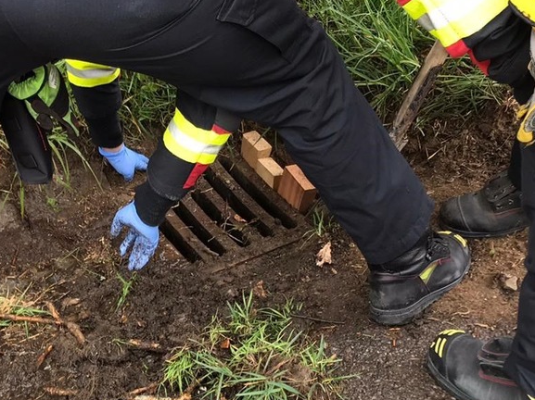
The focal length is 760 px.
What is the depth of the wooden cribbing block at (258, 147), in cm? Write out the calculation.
Endpoints: (244, 132), (267, 157)
Actual span ~ 13.2 cm
Span in the image = sqrt((267 - 244)**2 + (157 - 132)**2) = 34 px
Distance = focal length * actual span / span in the image = 760 * 13.2 / 34 = 295.1 cm
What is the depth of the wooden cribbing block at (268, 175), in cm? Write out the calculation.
Endpoints: (257, 160), (278, 184)
Actual span ~ 11.9 cm
Span in the image = sqrt((278 - 257)**2 + (184 - 160)**2) = 32 px
Distance = focal length * actual span / span in the image = 760 * 11.9 / 32 = 282.6 cm
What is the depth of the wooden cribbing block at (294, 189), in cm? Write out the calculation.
Endpoints: (282, 171), (314, 203)
Actual span ~ 16.3 cm
Span in the image = sqrt((314 - 282)**2 + (203 - 171)**2) = 45 px
Distance = focal length * actual span / span in the image = 760 * 16.3 / 45 = 275.3 cm
